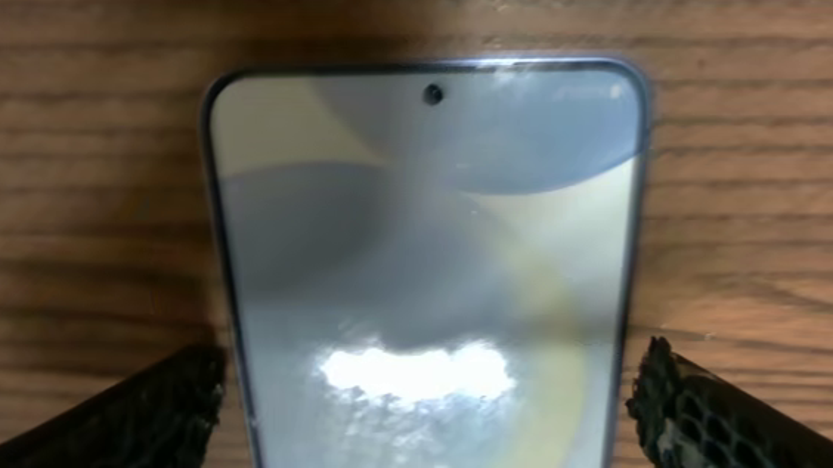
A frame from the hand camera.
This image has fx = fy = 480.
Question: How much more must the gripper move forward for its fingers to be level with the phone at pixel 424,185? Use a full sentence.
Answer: The approach-axis offset between the TCP and the phone at pixel 424,185 is 1.2 centimeters.

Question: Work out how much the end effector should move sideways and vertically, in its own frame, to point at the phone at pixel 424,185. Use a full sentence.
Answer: The alignment correction needed for the phone at pixel 424,185 in the gripper frame is 0.1 centimeters to the left and 3.6 centimeters up.

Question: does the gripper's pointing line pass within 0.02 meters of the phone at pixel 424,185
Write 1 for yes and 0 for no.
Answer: 0

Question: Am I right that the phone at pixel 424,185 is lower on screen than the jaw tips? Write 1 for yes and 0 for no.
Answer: 0.

